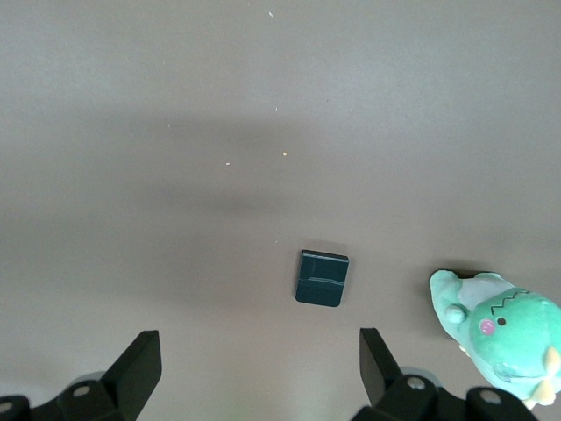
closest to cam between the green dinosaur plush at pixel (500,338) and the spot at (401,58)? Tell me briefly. Looks like the green dinosaur plush at pixel (500,338).
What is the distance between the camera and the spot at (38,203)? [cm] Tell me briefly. That's 52.9 centimeters.
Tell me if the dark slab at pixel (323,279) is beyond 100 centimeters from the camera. no
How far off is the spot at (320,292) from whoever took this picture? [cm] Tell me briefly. Close to 52.9 centimeters.
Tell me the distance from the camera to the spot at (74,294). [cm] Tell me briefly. I'd estimate 57.5 centimeters.
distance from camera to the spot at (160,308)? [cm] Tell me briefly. That's 57.1 centimeters.
